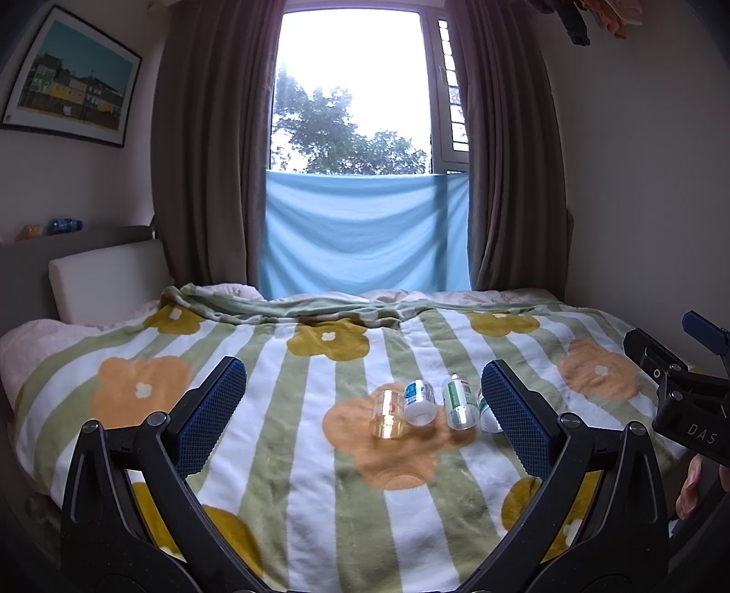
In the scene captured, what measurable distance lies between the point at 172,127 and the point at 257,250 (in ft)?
2.555

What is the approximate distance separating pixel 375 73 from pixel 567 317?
1.477m

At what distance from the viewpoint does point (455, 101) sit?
4.167 ft

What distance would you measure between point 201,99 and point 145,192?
1.746 ft

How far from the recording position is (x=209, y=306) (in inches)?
34.59

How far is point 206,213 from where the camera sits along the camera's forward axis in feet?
3.478

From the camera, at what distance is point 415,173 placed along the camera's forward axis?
54.33 inches

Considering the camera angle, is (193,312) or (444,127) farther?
(444,127)

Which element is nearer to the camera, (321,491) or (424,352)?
(321,491)

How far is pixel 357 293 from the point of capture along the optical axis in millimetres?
1405

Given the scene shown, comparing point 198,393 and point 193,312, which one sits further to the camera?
point 193,312

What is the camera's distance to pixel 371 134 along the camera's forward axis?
131.4cm

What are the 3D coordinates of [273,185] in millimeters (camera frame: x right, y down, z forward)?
(-449, -466, 1270)

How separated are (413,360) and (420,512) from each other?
445mm

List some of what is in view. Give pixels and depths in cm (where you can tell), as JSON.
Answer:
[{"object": "white headboard cushion", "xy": [107, 278]}, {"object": "blue-labelled cup", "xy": [420, 402], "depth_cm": 46.2}, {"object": "amber clear cup", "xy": [387, 414]}, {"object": "green-labelled cup", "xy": [460, 402], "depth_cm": 44.1}]

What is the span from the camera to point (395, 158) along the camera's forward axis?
135.4 centimetres

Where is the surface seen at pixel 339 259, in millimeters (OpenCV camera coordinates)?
(-126, -105, 1374)

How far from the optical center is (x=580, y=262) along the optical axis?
1.113m
